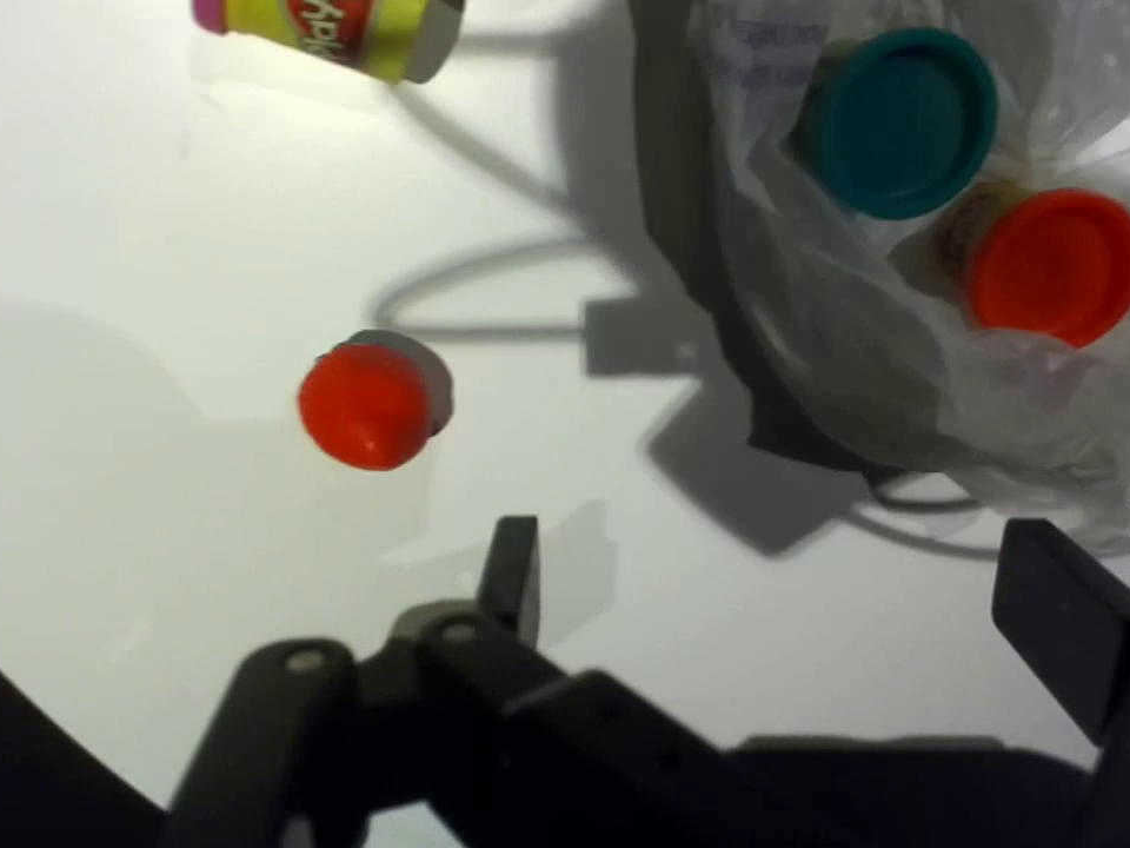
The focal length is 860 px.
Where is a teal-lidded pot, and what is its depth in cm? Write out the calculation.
Position in the image: (895, 133)
Opposite edges: (810, 89), (989, 152)
Size in the image = sqrt((989 - 810)^2 + (152 - 89)^2) = 190 px
Physical size ≈ 5.4 cm
Distance = focal length * physical size / size in the image = 860 * 5.4 / 190 = 24.4 cm
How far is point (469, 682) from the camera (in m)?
0.105
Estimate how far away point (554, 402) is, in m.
0.331
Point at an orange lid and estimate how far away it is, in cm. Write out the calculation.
Position in the image: (1057, 269)
Opposite edges: (1043, 332), (1075, 189)
Size in the image = sqrt((1075 - 1043)^2 + (332 - 189)^2) = 147 px
Physical size ≈ 4.3 cm
Distance = focal length * physical size / size in the image = 860 * 4.3 / 147 = 25.2 cm
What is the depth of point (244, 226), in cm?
29.4
